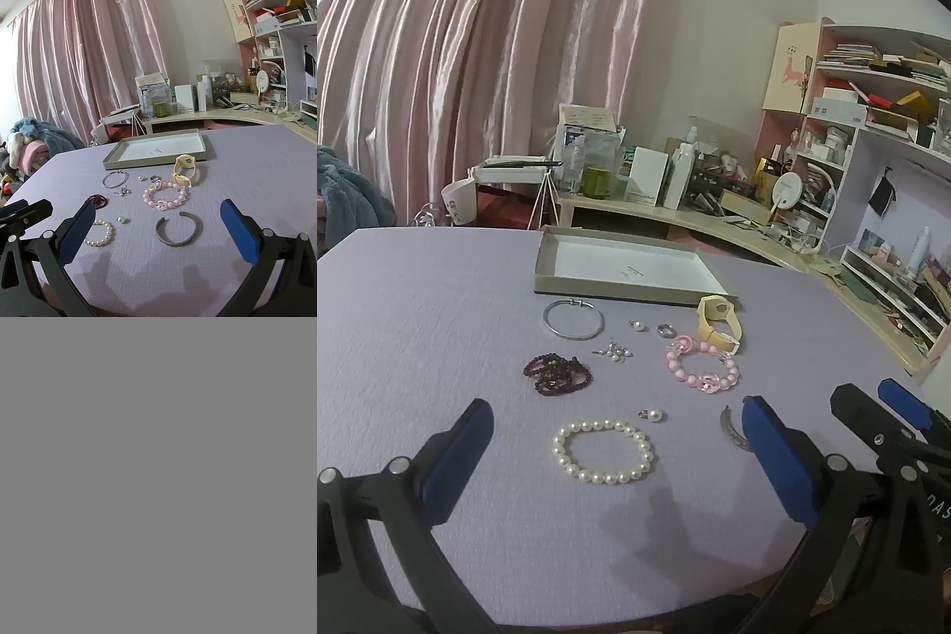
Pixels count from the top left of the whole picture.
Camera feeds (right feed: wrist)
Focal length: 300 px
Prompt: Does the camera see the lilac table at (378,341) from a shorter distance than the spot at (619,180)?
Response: yes

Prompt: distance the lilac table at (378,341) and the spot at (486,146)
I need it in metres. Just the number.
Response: 1.019

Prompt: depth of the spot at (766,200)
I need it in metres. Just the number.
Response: 1.162

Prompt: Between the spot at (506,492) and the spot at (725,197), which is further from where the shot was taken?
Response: spot at (725,197)

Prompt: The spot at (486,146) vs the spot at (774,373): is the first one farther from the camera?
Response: yes

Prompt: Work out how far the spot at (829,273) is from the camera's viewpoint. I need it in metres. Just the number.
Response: 0.852

